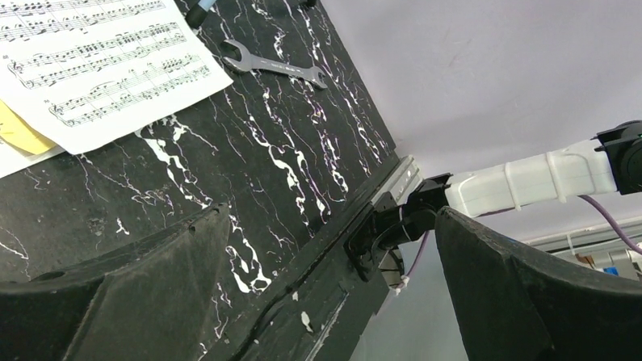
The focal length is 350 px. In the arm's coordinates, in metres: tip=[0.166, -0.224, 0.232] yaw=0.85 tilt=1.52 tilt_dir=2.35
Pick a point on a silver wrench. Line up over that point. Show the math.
Silver wrench: pixel (250, 62)
Where the gripper would land: (110, 296)
Gap right in the image ~ 0.064 m
Gap up in the image ~ 0.327 m
Image right, in the arm's axes = (cos(yaw), sin(yaw)) = (cos(0.85), sin(0.85)) = (0.660, 0.751)
Image up, in the arm's axes = (-sin(yaw), cos(yaw)) = (-0.751, 0.660)
Move = gap right * image right + gap up * image up = 0.064 * (0.660, 0.751) + 0.327 * (-0.751, 0.660) = (-0.203, 0.264) m
Goal = tip + move = (0.166, -0.224) + (-0.203, 0.264) = (-0.037, 0.040) m
Distance to move = sqrt((-0.203)**2 + 0.264**2) = 0.333 m
Lined up before moving (within 0.02 m)? 0.333 >= 0.02, so no
